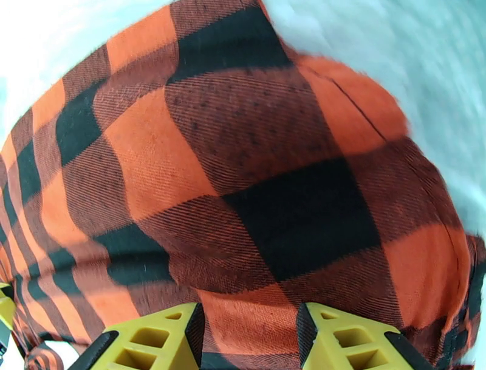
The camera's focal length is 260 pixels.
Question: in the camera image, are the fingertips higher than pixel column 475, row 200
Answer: No.

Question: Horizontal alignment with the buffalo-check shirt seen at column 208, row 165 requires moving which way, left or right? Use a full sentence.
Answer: Measured against the claw, the buffalo-check shirt seen at column 208, row 165 lies left.

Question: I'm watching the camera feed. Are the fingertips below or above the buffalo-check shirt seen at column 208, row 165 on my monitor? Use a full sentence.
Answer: In the image, the fingertips are below the buffalo-check shirt seen at column 208, row 165.

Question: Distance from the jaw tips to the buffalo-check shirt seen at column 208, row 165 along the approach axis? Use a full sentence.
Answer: The along-axis distance from the fingertips to the buffalo-check shirt seen at column 208, row 165 works out to 2.7 cm.

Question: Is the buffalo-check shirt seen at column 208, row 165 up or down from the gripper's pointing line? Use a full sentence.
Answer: To aim directly at the buffalo-check shirt seen at column 208, row 165, the end effector must shift, in its own frame, up.

